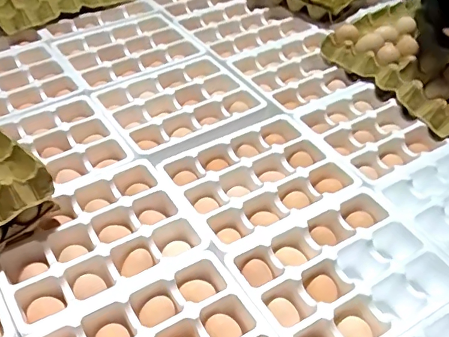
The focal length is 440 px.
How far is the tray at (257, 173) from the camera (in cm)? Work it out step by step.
Edge pixels: (163, 163), (352, 183)
Physical size ≈ 28.3 cm
Apparent size = √((352 − 163)² + (183 − 163)²) = 190 px
Distance from the camera = focal length × physical size ÷ apparent size = 440 × 28.3 ÷ 190 = 65.5 cm
